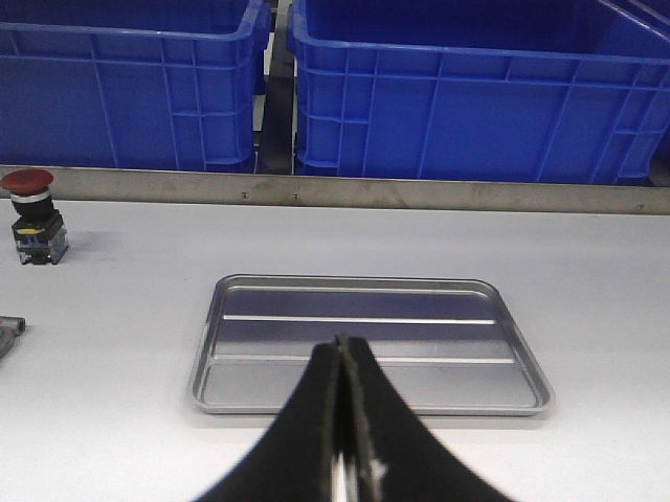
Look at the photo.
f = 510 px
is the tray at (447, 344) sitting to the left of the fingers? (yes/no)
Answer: No
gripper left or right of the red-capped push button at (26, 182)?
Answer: Right
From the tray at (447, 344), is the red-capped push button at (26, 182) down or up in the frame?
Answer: Up
